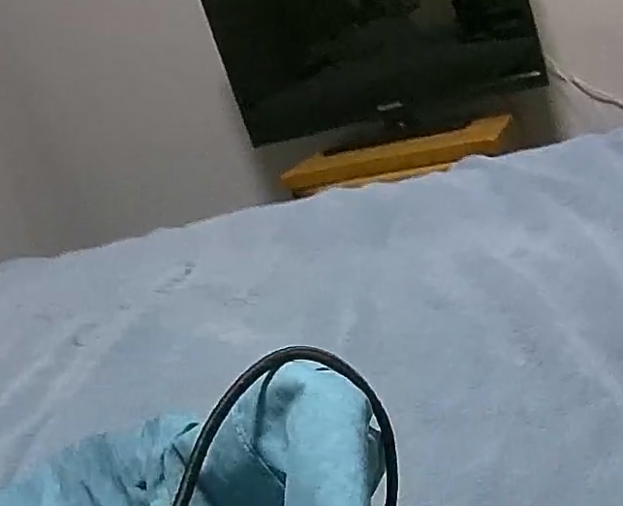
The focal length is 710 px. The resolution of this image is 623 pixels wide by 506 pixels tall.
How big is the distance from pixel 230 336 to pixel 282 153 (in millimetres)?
1574

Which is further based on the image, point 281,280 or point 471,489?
point 281,280

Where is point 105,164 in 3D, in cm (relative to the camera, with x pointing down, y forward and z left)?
(-31.2, 236.7, 68.8)

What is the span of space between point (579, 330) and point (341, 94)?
4.935ft

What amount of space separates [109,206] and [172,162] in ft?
1.05

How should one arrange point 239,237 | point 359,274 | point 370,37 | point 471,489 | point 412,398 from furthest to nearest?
point 370,37, point 239,237, point 359,274, point 412,398, point 471,489

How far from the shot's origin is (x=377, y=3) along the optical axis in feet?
5.63

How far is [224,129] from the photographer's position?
216.4cm

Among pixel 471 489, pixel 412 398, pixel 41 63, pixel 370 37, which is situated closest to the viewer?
pixel 471 489

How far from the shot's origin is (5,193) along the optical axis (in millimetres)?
2494

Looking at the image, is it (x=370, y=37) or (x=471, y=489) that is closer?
(x=471, y=489)

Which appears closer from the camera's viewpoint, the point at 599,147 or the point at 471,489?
the point at 471,489

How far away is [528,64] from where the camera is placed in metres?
1.66

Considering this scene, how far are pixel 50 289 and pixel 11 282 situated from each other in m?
0.17

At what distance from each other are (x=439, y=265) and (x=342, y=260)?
118 millimetres

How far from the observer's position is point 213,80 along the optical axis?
83.28 inches

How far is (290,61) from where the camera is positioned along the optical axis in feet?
6.06

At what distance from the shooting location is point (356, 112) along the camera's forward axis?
6.091 ft

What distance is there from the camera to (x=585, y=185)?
60.8cm

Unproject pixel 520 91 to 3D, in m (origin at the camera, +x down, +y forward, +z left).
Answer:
(-0.429, 1.795, -0.534)

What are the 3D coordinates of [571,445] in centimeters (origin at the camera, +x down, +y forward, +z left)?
(8.8, 32.0, -12.4)

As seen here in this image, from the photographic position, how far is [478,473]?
0.33 metres

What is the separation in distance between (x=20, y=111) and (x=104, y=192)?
0.44 metres
